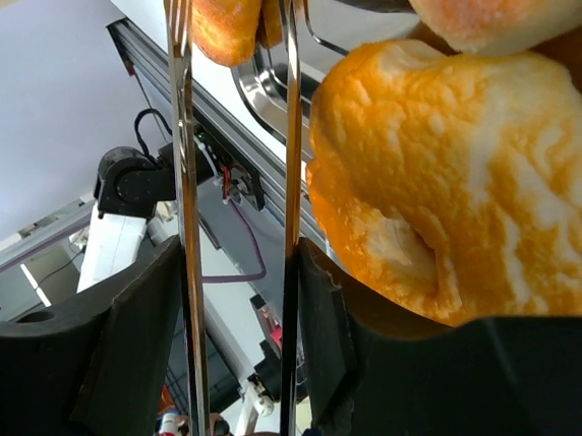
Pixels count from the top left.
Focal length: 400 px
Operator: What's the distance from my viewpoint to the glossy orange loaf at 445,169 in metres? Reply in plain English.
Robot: I'd say 0.110 metres.
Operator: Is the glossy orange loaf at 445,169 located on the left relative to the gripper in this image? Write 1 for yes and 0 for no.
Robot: 0
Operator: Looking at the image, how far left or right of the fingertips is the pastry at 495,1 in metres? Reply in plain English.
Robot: It's 0.047 metres right.
